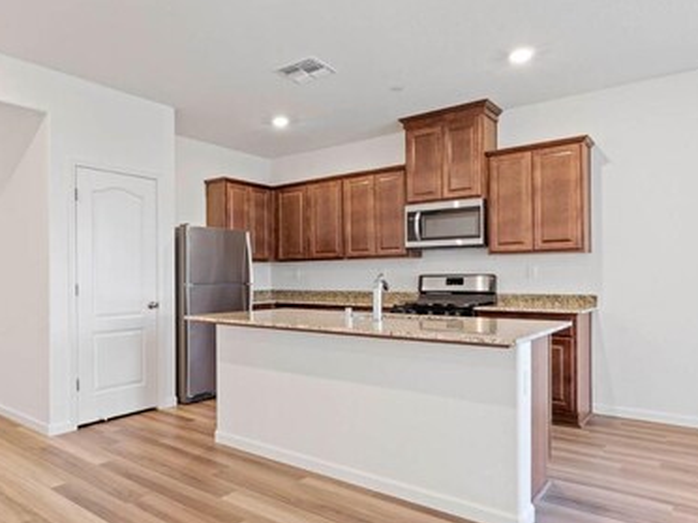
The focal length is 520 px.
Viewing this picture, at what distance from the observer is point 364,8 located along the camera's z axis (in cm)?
323

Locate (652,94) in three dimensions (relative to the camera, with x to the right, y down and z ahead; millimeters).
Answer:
(2393, -1328, 4727)

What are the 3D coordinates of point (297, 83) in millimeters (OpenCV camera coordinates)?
(-451, -1441, 4345)

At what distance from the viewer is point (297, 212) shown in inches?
250

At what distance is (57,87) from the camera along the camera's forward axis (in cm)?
384

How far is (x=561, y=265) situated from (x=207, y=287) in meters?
3.28

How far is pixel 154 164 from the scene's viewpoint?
4601mm

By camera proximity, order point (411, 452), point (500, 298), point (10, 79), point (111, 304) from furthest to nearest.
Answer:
point (500, 298) > point (111, 304) > point (10, 79) > point (411, 452)

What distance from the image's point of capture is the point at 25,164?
13.1 feet

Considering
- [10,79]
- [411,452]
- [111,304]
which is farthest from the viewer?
[111,304]

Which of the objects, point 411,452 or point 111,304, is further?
point 111,304

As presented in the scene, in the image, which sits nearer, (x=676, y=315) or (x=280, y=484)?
(x=280, y=484)

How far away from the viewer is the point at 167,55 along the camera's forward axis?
367 centimetres

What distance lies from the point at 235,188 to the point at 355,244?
1541 millimetres

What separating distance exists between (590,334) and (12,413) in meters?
4.98

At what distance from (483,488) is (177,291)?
332 centimetres

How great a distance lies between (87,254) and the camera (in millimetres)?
4028

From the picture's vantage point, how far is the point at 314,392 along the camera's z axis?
3.21 m

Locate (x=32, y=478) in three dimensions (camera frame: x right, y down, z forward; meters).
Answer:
(-1.90, 1.31, 2.83)

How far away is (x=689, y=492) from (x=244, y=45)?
3.80 m

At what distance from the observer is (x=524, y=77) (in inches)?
177

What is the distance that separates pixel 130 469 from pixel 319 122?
3770 millimetres

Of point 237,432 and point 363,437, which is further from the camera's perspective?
point 237,432
